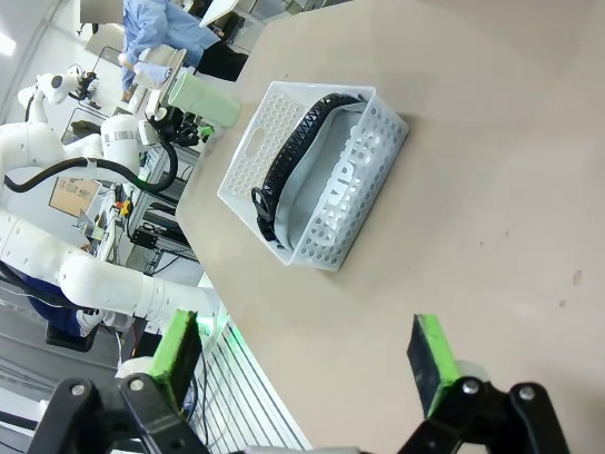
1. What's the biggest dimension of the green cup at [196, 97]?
About 17.2 centimetres
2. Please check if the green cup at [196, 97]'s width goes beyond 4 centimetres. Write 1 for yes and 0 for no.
1
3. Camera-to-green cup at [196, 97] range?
About 89.2 centimetres
